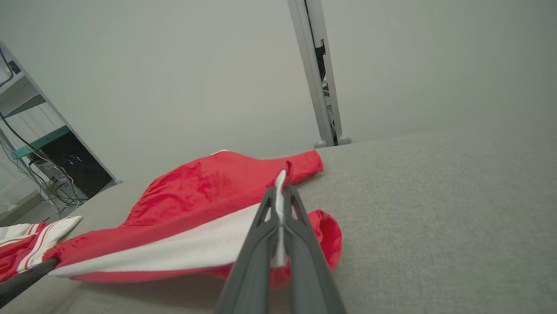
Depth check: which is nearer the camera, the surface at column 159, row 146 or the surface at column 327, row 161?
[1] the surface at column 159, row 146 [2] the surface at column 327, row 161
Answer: 2
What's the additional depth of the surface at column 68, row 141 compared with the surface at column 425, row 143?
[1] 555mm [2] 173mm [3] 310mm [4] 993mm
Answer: 4
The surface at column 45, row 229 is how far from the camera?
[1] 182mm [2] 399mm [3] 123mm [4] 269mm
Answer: 2
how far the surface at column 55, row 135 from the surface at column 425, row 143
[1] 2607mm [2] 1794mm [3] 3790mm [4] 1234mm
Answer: 2
